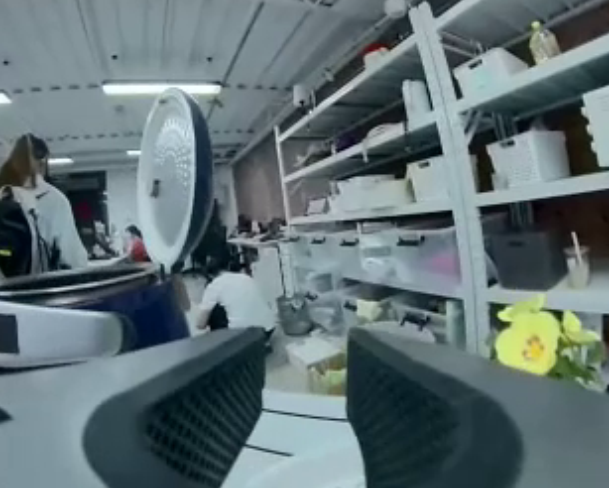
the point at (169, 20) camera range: 1.96 m.
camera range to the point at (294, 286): 3.35 m.
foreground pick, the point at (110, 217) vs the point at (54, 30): The point at (54, 30).
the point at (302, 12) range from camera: 2.15 m.
